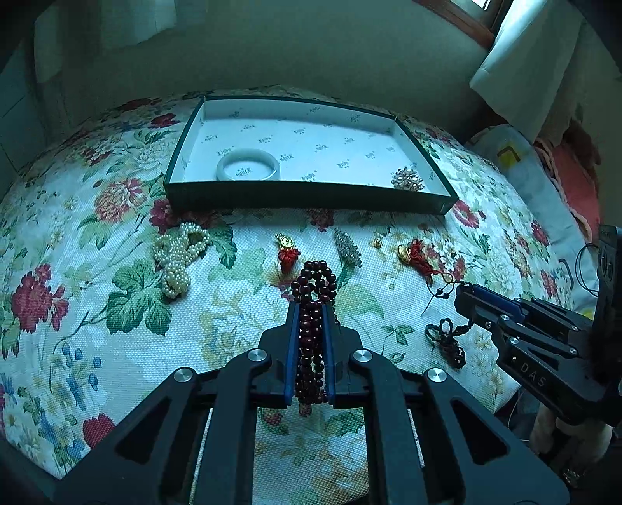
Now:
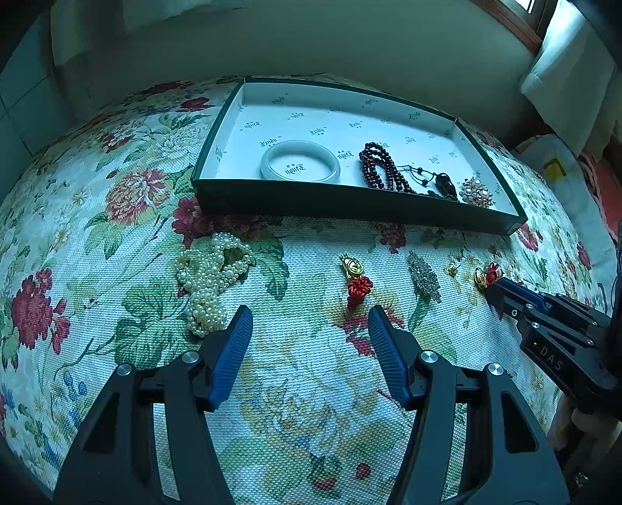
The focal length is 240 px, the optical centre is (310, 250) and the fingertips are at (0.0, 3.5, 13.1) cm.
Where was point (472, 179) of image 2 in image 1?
[405, 169]
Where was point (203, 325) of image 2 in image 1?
[174, 287]
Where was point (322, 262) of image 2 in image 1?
[262, 240]
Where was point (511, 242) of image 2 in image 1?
[445, 221]
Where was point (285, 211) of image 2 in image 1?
[234, 204]
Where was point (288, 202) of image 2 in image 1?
[237, 197]
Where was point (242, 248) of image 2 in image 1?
[201, 232]
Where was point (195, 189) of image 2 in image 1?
[166, 192]
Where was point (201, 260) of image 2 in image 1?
[172, 242]
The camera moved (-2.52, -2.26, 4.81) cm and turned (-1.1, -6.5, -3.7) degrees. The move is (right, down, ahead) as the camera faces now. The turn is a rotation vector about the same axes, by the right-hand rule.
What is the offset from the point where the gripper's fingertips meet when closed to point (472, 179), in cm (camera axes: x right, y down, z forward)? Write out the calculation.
Match in image 1: (405, 169)
Lens distortion: too large to triangulate
Depth by eye ≈ 23.3 cm
Right of the camera ≈ 19.6 cm
Down from the camera ≈ -8.6 cm
Offset = (right, down, depth) − fingertips = (19.6, -8.6, 23.3) − (0.0, 3.5, 13.1) = (19.6, -12.1, 10.2) cm
Would closing now pinch that exact spot? no
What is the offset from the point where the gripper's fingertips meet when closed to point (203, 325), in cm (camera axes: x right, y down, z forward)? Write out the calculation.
Match in image 1: (174, 287)
Lens distortion: too large to triangulate
Depth by eye ≈ 11.6 cm
Right of the camera ≈ -5.8 cm
Down from the camera ≈ 4.0 cm
Offset = (right, down, depth) − fingertips = (-5.8, 4.0, 11.6) − (0.0, 3.5, 13.1) = (-5.8, 0.5, -1.5) cm
Would closing now pinch that exact spot? no
